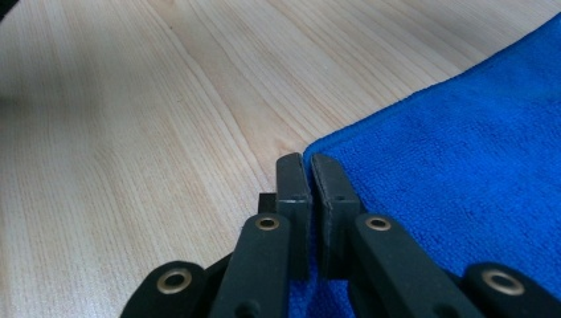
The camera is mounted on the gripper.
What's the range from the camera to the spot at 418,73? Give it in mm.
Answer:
158 millimeters
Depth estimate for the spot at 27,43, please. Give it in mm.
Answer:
184 millimeters
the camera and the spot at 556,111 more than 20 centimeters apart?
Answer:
no
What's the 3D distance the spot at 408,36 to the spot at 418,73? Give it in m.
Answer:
0.032 meters
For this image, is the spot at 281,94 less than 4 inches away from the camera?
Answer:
no
